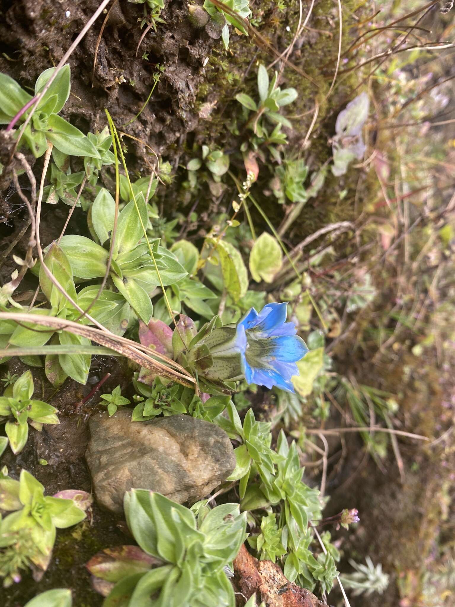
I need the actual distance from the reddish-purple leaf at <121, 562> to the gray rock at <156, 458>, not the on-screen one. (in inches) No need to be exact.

roughly 1 inch

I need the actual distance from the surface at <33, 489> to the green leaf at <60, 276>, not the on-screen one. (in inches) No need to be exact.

roughly 2 inches

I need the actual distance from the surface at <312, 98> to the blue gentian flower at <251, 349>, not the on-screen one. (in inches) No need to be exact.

roughly 4 inches

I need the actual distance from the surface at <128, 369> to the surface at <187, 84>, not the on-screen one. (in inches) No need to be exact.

roughly 3 inches

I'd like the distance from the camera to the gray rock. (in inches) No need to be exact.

roughly 6 inches

